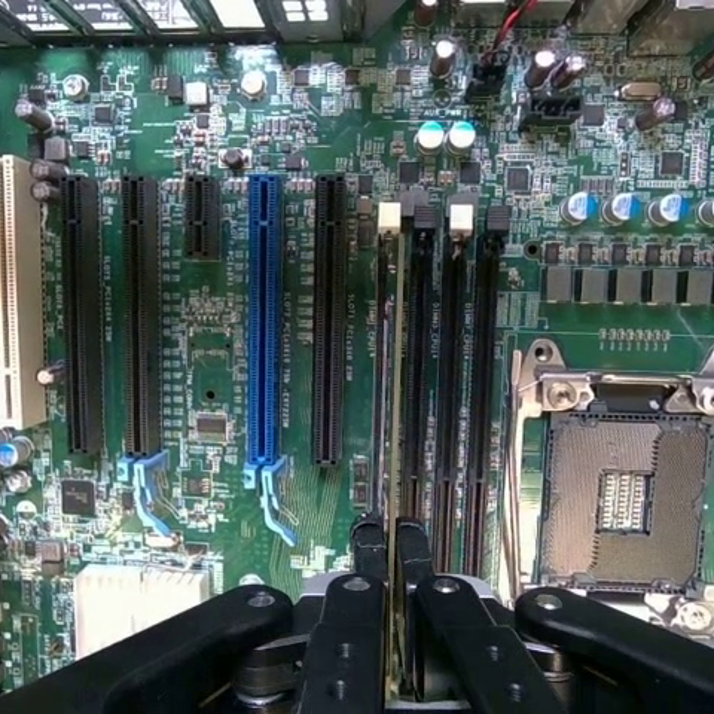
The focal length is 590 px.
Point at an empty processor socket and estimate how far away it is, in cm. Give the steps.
Pixel: (625, 476)
Edges: (621, 589), (634, 413)
Apparent size = sqrt((634 - 621)^2 + (589 - 413)^2) = 176 px
Actual size ≈ 5.8 cm
Distance = focal length * actual size / apparent size = 590 * 5.8 / 176 = 19.4 cm
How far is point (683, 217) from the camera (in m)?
0.178
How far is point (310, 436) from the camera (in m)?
0.194
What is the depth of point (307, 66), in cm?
18.3
